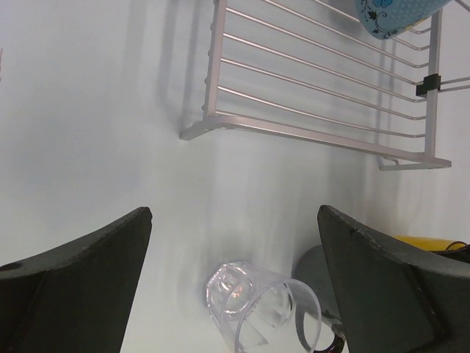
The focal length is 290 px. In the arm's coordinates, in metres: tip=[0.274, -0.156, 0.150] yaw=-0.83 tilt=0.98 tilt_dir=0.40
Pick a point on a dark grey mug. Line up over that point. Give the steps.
Dark grey mug: at (311, 270)
Going straight down, the gripper lands at: (168, 200)
Gap right in the image ~ 0.152 m
Gap up in the image ~ -0.082 m
Image right, in the arm's axes = (cos(yaw), sin(yaw)) = (cos(-0.83), sin(-0.83)) = (0.675, -0.738)
Image up, in the arm's axes = (-sin(yaw), cos(yaw)) = (0.738, 0.675)
Move = gap right * image right + gap up * image up = 0.152 * (0.675, -0.738) + (-0.082) * (0.738, 0.675) = (0.042, -0.168) m
Target = tip + move = (0.274, -0.156) + (0.042, -0.168) = (0.316, -0.324) m
Distance to move = sqrt(0.042**2 + (-0.168)**2) = 0.173 m
Lined up before the move (within 0.02 m)? 0.173 >= 0.02, so no
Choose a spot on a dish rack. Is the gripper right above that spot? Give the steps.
Dish rack: at (427, 92)
Going straight down, the gripper lands at: (168, 200)
Gap right in the image ~ 0.322 m
Gap up in the image ~ 0.133 m
Image right, in the arm's axes = (cos(yaw), sin(yaw)) = (cos(-0.83), sin(-0.83)) = (0.675, -0.738)
Image up, in the arm's axes = (-sin(yaw), cos(yaw)) = (0.738, 0.675)
Move = gap right * image right + gap up * image up = 0.322 * (0.675, -0.738) + 0.133 * (0.738, 0.675) = (0.316, -0.148) m
Target = tip + move = (0.274, -0.156) + (0.316, -0.148) = (0.590, -0.304) m
Distance to move = sqrt(0.316**2 + (-0.148)**2) = 0.349 m
Lined up (within 0.02 m)? 0.349 >= 0.02, so no
